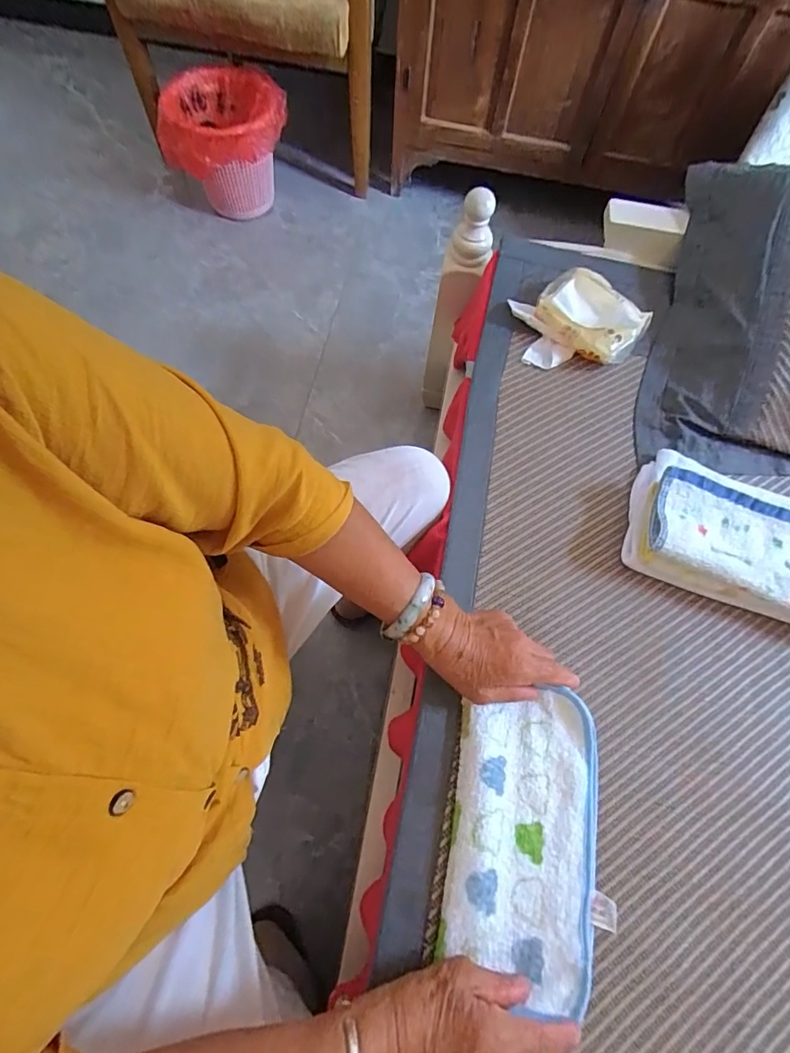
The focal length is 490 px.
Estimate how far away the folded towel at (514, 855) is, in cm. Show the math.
Endpoints: (554, 687), (516, 1015)
Physical span ≈ 28.4 cm
Apparent span = √((554 − 516)² + (1015 − 687)²) = 330 px
Distance from the camera = focal length × physical span / apparent span = 490 × 28.4 / 330 = 42.2 cm
